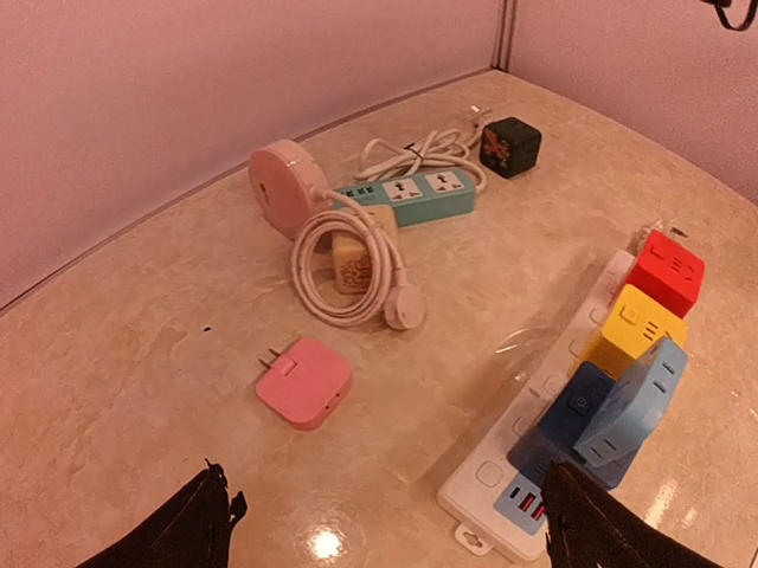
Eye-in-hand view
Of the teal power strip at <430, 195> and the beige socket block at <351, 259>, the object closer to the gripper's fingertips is the beige socket block.
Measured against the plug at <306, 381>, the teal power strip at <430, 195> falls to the right in the image.
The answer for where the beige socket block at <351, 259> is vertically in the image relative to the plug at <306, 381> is up.
